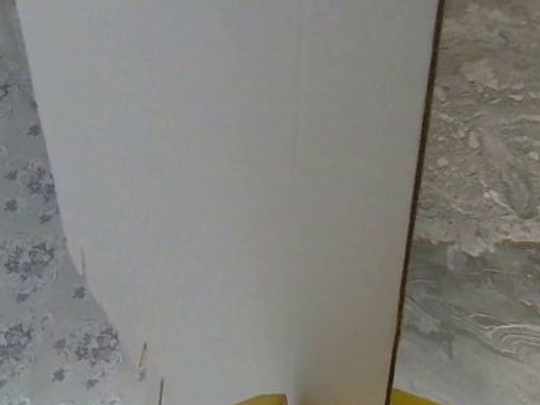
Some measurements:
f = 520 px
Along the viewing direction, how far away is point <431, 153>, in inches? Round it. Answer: 6 in
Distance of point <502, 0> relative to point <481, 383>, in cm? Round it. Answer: 16 cm
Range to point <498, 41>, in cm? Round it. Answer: 12 cm
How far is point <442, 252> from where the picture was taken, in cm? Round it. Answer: 18 cm
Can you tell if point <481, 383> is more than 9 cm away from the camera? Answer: yes
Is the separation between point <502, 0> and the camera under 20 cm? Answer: yes
